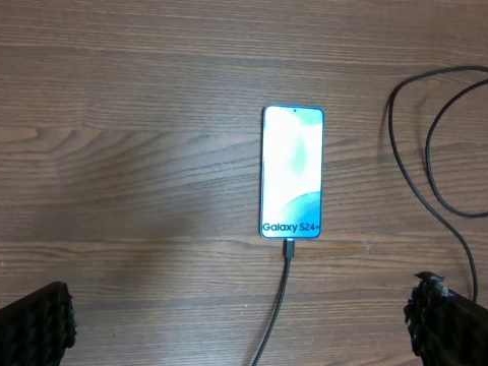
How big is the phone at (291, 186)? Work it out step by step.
Physical size ≈ 15.6 cm
Opposite edges: (290, 237), (293, 106)
Apparent size = √((293 - 290)² + (237 - 106)²) = 131 px
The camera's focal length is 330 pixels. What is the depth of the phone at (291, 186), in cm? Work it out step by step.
Distance = focal length × physical size / apparent size = 330 × 15.6 / 131 = 39.3 cm
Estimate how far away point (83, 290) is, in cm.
36.5
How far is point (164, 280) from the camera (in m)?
0.38
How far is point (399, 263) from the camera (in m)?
0.43
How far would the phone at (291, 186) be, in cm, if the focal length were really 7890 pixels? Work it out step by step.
Distance = focal length × physical size / apparent size = 7890 × 15.6 / 131 = 939.6 cm
